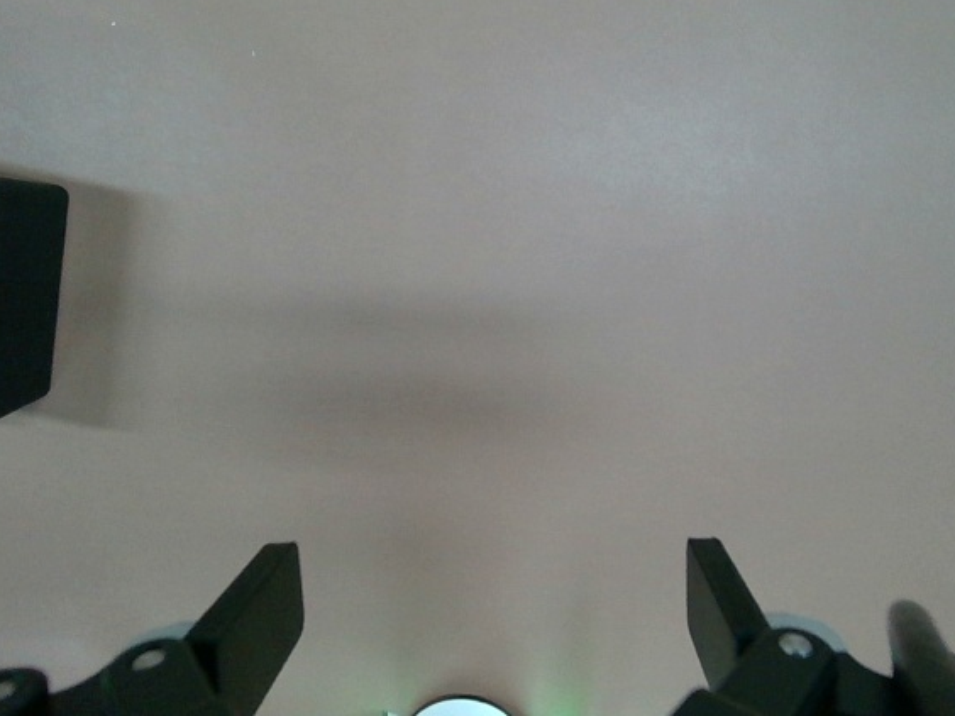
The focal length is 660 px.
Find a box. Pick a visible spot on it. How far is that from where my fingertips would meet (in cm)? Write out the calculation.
Where the fingertips would meet: pixel (494, 550), depth ≈ 16.4 cm
Box: pixel (17, 293), depth ≈ 59.3 cm
Forward = object depth - fingertip depth = 59.3 - 16.4 = 42.9 cm
Right of the fingertips ≈ -46.4 cm
Down from the fingertips ≈ -7.7 cm
Distance = √(forward² + right² + down²) = √(42.9² + (-46.4)² + (-7.7)²) = 63.7 cm
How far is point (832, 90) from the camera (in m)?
0.61
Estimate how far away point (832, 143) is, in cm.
61.7
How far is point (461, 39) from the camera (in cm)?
61.6
